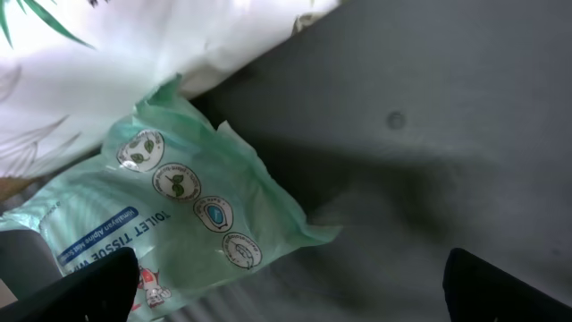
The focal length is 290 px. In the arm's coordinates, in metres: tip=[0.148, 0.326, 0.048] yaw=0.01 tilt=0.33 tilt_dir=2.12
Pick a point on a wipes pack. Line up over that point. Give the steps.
Wipes pack: at (175, 197)
Where the gripper would land: (285, 260)
Offset right in the picture ≈ -0.038 m
Offset up in the picture ≈ 0.020 m
Picture right, in the arm's axes = (cos(yaw), sin(yaw)) = (cos(0.01), sin(0.01)) = (1.000, 0.010)
Picture up, in the arm's axes = (-sin(yaw), cos(yaw)) = (-0.010, 1.000)
Move = offset right * picture right + offset up * picture up = -0.038 * (1.000, 0.010) + 0.020 * (-0.010, 1.000) = (-0.038, 0.020) m
Goal = tip + move = (0.148, 0.326) + (-0.038, 0.020) = (0.110, 0.346) m
Length of the move = sqrt((-0.038)^2 + 0.020^2) = 0.043 m
Lined up before the move (within 0.02 m)? 0.043 >= 0.02, so no
